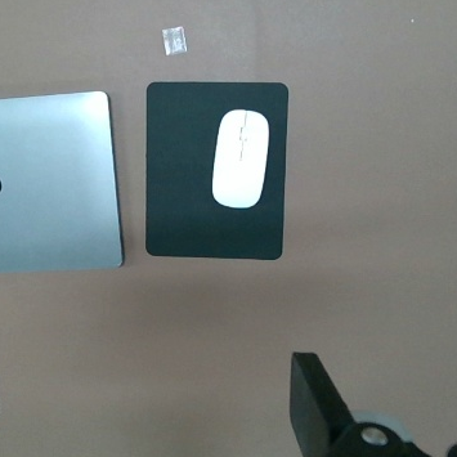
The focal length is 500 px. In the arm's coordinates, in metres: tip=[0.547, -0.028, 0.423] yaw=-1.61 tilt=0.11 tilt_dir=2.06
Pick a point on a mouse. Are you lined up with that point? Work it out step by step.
Mouse: at (241, 157)
Spot straight below the gripper: (203, 174)
Error right in the picture ≈ 0.044 m
Error up in the picture ≈ 0.020 m
Picture right, in the arm's axes = (cos(yaw), sin(yaw)) = (cos(-1.61), sin(-1.61)) = (-0.039, -0.999)
Picture up, in the arm's axes = (-sin(yaw), cos(yaw)) = (0.999, -0.039)
Move = error right × picture right + error up × picture up = 0.044 × (-0.039, -0.999) + 0.020 × (0.999, -0.039) = (0.018, -0.045) m
Target = tip + move = (0.547, -0.028) + (0.018, -0.045) = (0.565, -0.073) m
Length of the move = √(0.018² + (-0.045)²) = 0.048 m
Lined up (within 0.02 m)? 0.048 ≥ 0.02, so no
